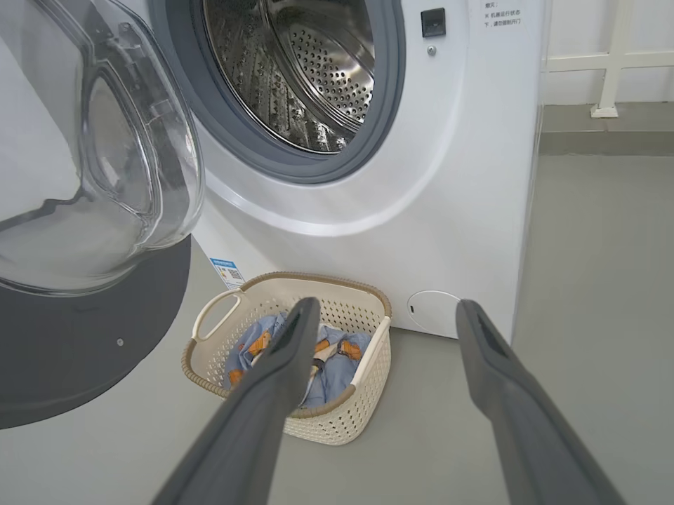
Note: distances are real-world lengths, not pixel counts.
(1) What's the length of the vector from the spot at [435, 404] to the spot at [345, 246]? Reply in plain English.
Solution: About 26.0 cm, straight-line.
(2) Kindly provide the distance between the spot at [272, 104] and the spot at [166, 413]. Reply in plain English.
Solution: Estimated: 52.6 cm.
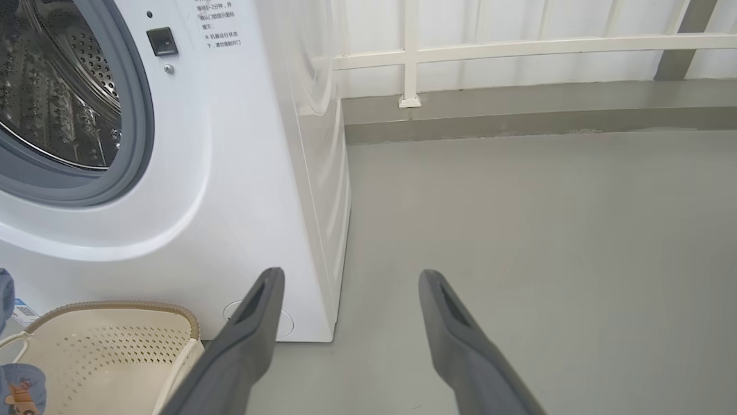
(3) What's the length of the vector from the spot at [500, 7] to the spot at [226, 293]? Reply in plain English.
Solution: About 101.2 cm, straight-line.
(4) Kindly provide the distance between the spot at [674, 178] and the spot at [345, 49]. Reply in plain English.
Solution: Estimated: 89.2 cm.
